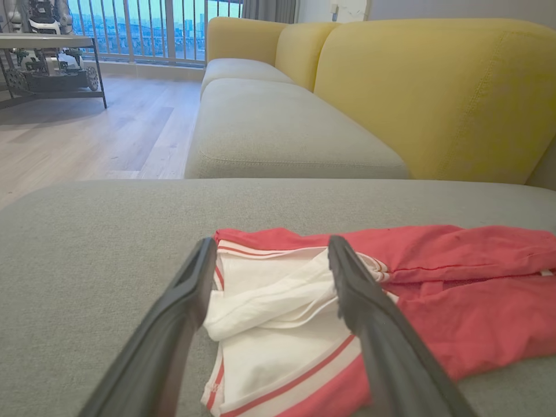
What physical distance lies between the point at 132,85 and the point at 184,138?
173.0 centimetres

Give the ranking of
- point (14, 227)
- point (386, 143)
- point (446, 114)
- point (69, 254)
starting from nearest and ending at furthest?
point (69, 254) < point (14, 227) < point (446, 114) < point (386, 143)

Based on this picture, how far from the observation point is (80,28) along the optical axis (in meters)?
3.179

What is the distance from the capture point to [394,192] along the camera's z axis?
45.9 centimetres

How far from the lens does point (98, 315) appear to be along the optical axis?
21.5cm

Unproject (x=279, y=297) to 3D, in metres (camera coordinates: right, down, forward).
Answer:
(0.001, 0.069, 0.215)

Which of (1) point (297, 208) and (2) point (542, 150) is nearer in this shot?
(1) point (297, 208)

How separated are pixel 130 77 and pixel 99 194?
3.564 metres

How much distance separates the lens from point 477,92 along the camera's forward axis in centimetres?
61.9

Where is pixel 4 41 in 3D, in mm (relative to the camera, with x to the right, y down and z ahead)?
(-1430, -876, 1393)

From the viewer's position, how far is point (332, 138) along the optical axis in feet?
2.449

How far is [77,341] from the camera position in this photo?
0.638 feet

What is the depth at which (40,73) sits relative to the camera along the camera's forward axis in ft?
7.224

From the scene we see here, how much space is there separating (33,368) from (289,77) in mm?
1961

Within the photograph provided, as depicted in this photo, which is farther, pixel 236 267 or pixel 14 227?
pixel 14 227

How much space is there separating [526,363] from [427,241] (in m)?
0.128

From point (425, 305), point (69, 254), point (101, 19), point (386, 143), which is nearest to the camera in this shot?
point (425, 305)

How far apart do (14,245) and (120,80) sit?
345.5cm

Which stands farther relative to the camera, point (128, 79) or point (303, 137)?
point (128, 79)

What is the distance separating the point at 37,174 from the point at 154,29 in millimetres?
3008

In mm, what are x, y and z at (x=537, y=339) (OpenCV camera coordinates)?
(211, 106, 221)

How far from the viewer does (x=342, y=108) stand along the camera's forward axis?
4.022 ft

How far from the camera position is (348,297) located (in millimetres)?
80
